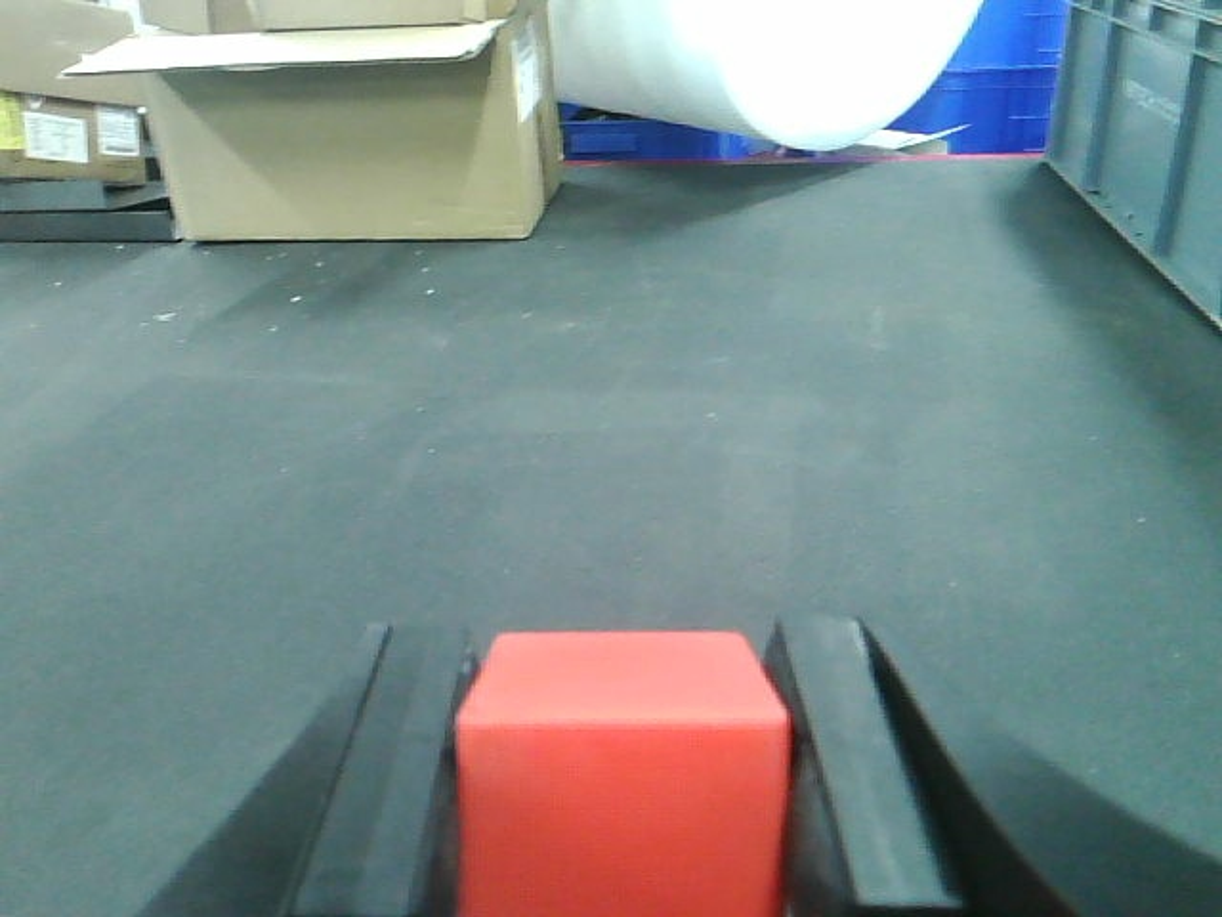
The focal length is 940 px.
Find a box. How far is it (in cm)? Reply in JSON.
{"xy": [350, 132], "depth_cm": 107.1}
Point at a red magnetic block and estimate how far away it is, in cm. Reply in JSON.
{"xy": [625, 755], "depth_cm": 9.0}
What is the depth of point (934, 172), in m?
1.205
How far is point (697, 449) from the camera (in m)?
0.683
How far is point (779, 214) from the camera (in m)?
1.120
